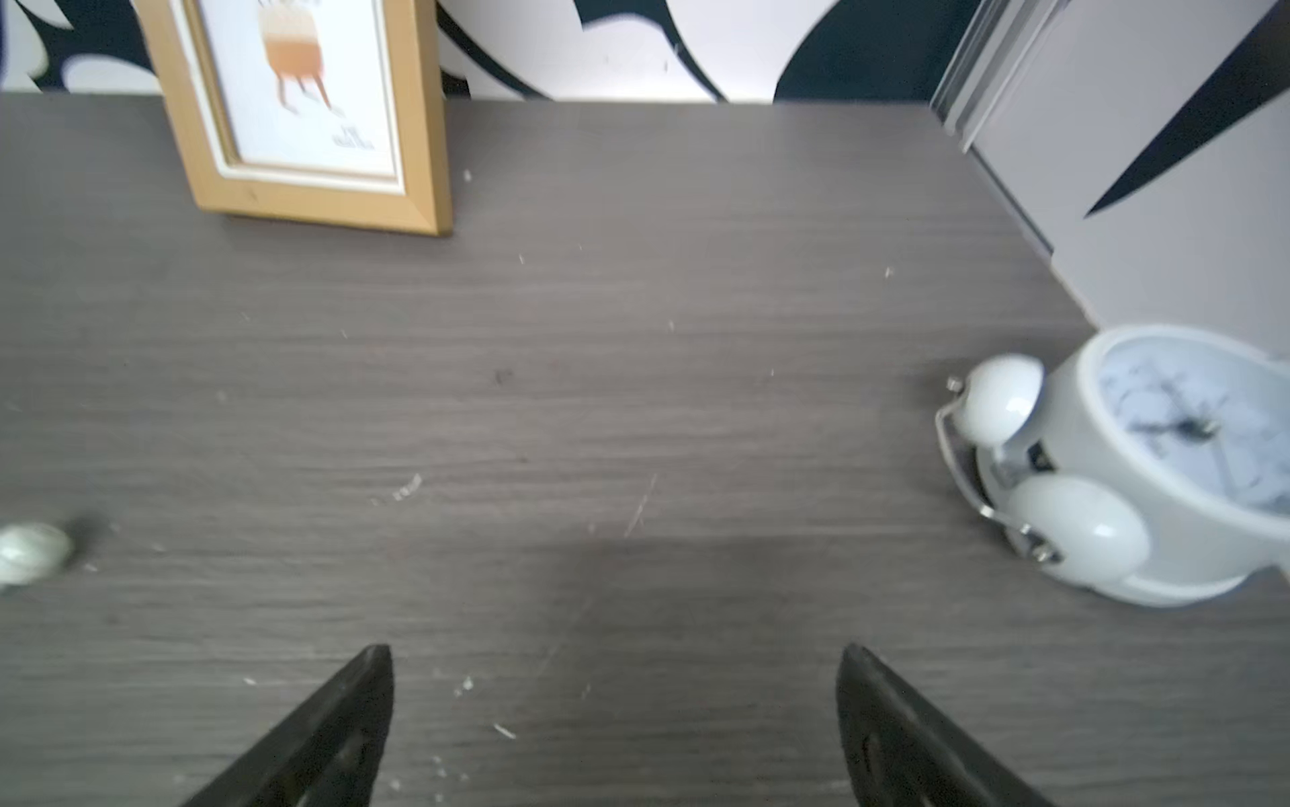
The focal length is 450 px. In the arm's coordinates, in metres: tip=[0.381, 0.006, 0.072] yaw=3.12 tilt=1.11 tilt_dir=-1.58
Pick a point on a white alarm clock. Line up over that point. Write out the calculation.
White alarm clock: at (1130, 462)
Going straight down, the gripper lands at: (625, 699)
Gap right in the image ≈ 0.156 m
Gap up in the image ≈ 0.055 m
Image right, in the arm's axes = (cos(yaw), sin(yaw)) = (cos(3.12), sin(3.12)) = (-1.000, 0.022)
Image up, in the arm's axes = (-sin(yaw), cos(yaw)) = (-0.022, -1.000)
Move = gap right × image right + gap up × image up = 0.156 × (-1.000, 0.022) + 0.055 × (-0.022, -1.000) = (-0.157, -0.052) m
Goal = tip + move = (0.381, 0.006) + (-0.157, -0.052) = (0.224, -0.046) m
Distance to move = √((-0.157)² + (-0.052)²) = 0.165 m
Lined up already (within 0.02 m)? 0.165 ≥ 0.02, so no
